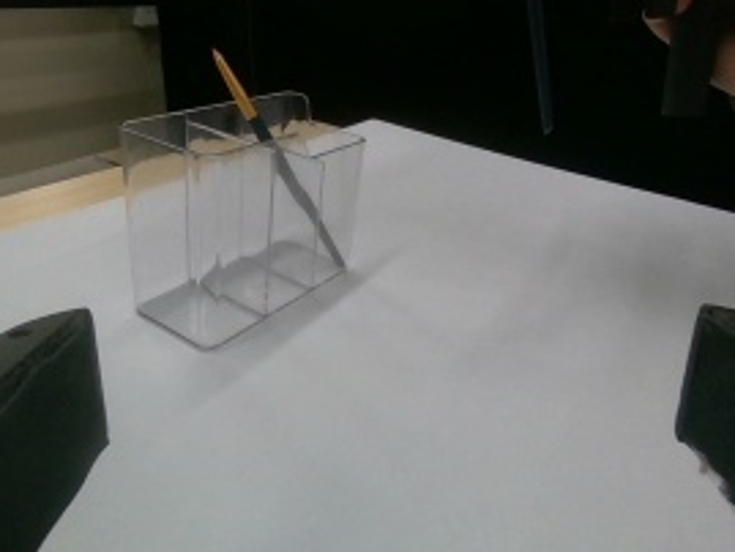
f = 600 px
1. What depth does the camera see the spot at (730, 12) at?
34.5 centimetres
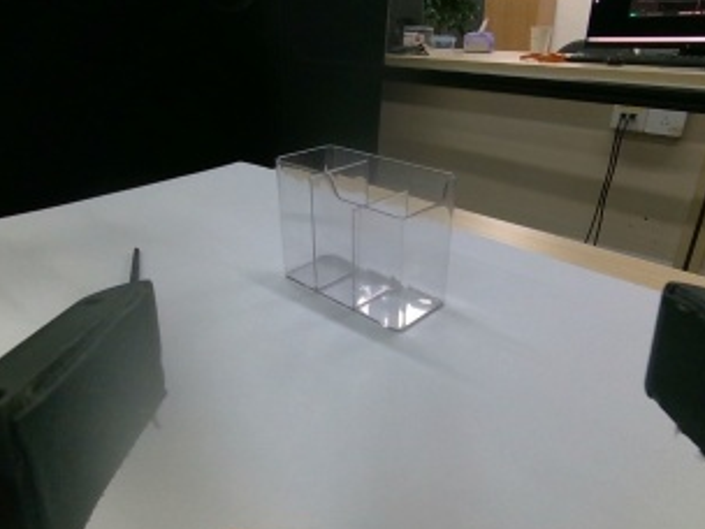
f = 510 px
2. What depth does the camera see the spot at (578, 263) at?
48.3 centimetres
